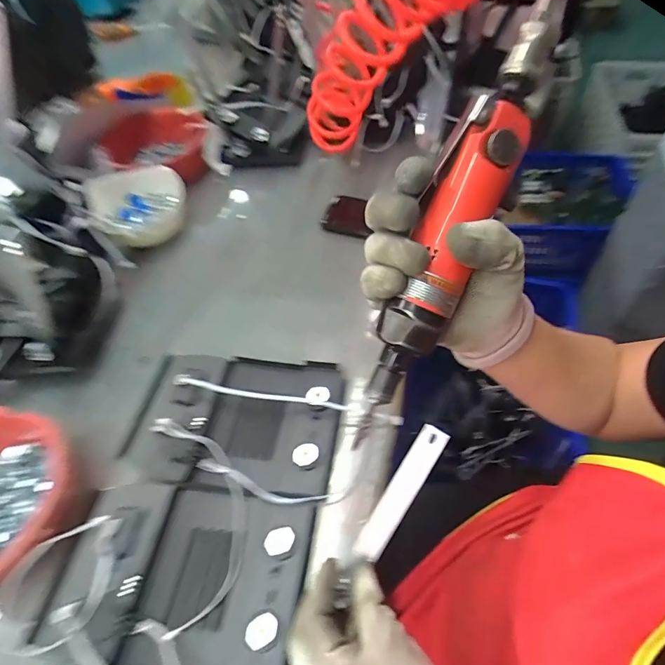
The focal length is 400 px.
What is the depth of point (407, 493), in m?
0.316
